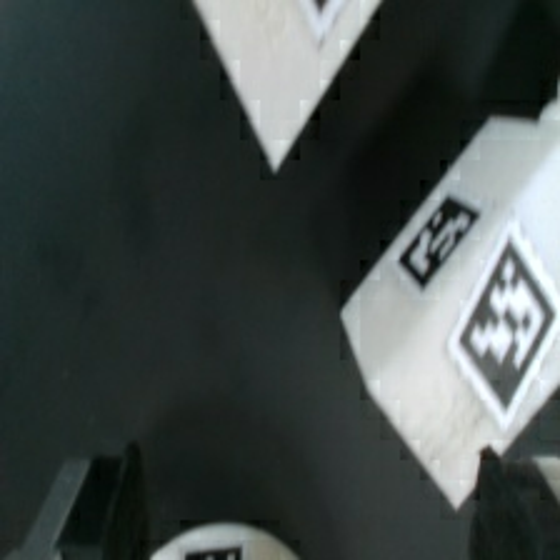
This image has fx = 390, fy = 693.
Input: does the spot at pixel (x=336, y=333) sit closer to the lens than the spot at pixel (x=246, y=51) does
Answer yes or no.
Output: no
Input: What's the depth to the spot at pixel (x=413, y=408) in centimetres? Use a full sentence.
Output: The spot at pixel (x=413, y=408) is at a depth of 10.6 cm.
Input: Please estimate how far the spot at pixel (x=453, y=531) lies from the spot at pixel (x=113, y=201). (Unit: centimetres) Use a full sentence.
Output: The distance of the spot at pixel (x=453, y=531) from the spot at pixel (x=113, y=201) is about 14.8 cm.
